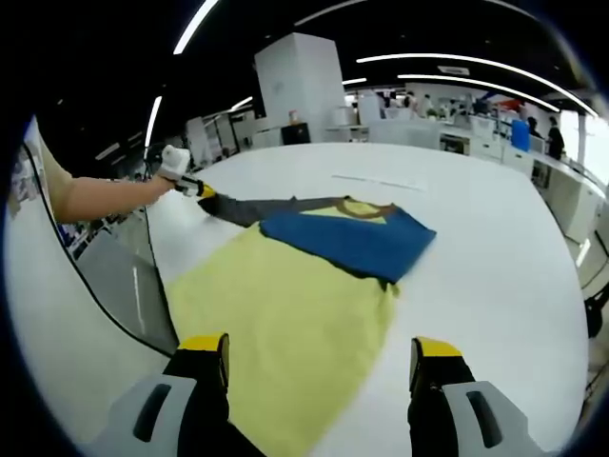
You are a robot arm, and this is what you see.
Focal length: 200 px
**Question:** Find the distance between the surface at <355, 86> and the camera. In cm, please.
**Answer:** 471.3 cm

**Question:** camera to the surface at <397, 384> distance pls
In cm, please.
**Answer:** 14.3 cm

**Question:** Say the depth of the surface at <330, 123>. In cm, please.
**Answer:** 279.1 cm

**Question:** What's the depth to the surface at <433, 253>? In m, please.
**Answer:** 0.272 m

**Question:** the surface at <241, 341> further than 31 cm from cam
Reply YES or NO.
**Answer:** NO

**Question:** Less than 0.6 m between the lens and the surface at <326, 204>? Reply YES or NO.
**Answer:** YES

